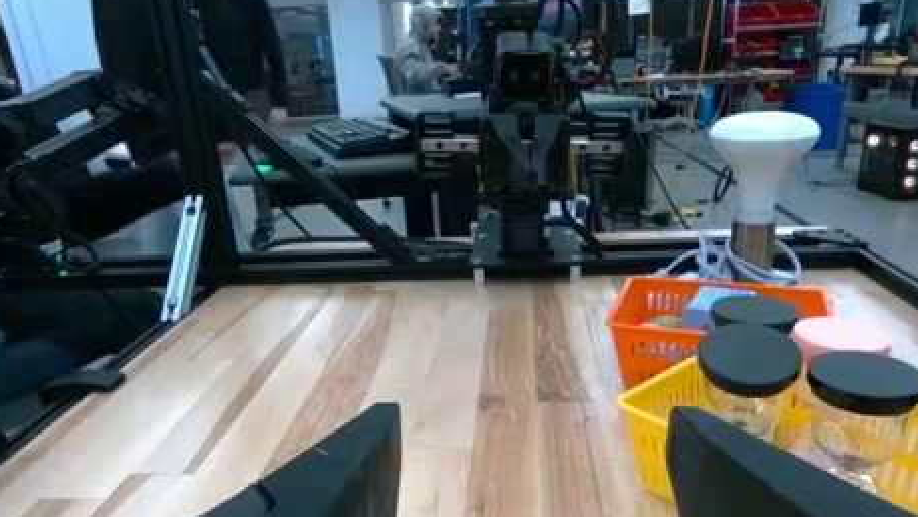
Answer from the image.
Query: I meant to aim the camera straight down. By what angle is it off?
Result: approximately 72°
